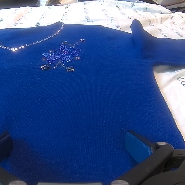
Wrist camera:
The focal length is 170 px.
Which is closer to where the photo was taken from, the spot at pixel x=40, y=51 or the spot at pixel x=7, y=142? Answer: It's the spot at pixel x=7, y=142.
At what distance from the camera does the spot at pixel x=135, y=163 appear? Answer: 5.1 in or so.
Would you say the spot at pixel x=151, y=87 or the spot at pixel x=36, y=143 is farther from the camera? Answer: The more distant is the spot at pixel x=151, y=87.
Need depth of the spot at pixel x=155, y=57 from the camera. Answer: 10.6 in or so.
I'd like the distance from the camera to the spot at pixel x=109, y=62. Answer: 9.8 in.
